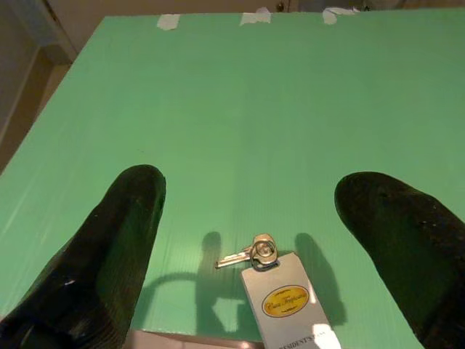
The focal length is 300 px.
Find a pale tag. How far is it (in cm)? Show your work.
Pixel: (291, 319)
Opposite edges: (257, 322), (317, 300)
Span in pixels = sqrt((317 - 257)**2 + (322 - 300)**2) = 64 px
Physical span ~ 4.4 cm
Distance from the camera = focal length * physical span / span in pixels = 300 * 4.4 / 64 = 20.6 cm
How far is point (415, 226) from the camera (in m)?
0.069
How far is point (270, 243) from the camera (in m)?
0.232
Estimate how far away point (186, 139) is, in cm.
31.4
